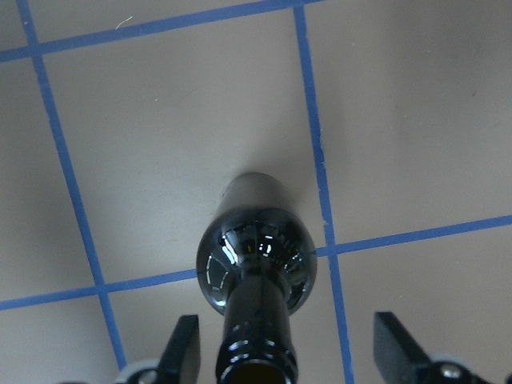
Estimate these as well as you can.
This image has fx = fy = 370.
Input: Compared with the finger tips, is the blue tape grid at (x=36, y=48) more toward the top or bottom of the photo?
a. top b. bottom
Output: a
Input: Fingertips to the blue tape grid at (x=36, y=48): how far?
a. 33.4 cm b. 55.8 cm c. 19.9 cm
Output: a
